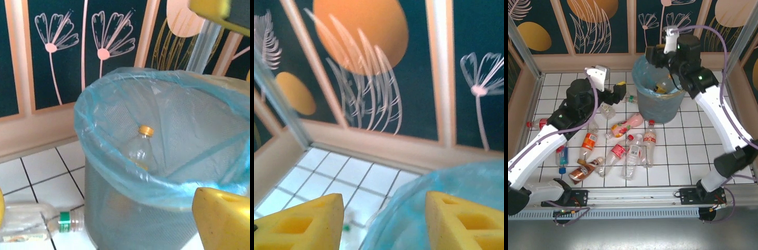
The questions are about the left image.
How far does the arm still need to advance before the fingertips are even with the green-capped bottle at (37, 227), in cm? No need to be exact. About 22 centimetres, forward only.
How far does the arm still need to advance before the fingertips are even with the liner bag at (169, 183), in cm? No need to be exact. About 10 centimetres, forward only.
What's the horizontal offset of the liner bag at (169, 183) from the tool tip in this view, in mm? Approximately 70 millimetres to the right.
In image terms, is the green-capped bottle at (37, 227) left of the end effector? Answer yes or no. Yes
